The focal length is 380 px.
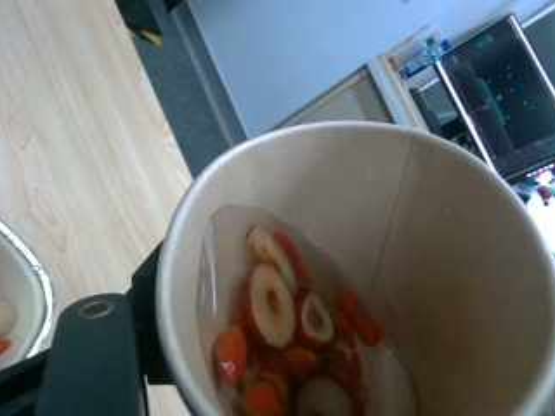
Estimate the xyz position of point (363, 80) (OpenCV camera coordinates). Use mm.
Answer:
(325, -480, 1394)

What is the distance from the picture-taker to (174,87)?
5.148 feet

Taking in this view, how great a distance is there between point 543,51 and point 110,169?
2.036 meters

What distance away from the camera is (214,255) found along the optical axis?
0.292 ft

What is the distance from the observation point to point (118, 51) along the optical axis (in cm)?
50.0

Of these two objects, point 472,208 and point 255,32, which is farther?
point 255,32

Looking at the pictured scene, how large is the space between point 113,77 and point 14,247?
0.342 metres

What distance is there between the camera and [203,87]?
1.733 m

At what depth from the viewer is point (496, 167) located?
1.557 meters

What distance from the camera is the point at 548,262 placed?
0.219ft

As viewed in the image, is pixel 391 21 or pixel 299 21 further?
pixel 299 21

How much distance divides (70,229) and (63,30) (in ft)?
0.812

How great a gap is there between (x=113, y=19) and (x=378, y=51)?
1.052 metres

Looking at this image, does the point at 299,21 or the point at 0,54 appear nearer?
the point at 0,54

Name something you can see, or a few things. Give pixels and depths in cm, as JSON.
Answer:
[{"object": "paper cup", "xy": [451, 215], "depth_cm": 9.1}]

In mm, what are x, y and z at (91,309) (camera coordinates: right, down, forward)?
(-33, 18, 69)

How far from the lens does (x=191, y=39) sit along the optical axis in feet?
5.788

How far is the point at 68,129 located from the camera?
15.62 inches
